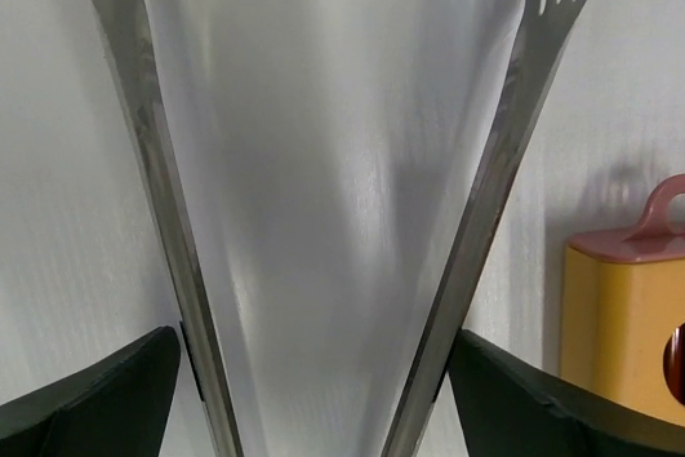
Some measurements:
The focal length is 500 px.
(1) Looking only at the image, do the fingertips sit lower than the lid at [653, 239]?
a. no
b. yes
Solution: b.
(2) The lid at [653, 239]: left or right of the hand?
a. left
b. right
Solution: b.
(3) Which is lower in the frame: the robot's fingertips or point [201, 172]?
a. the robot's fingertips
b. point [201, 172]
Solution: a.
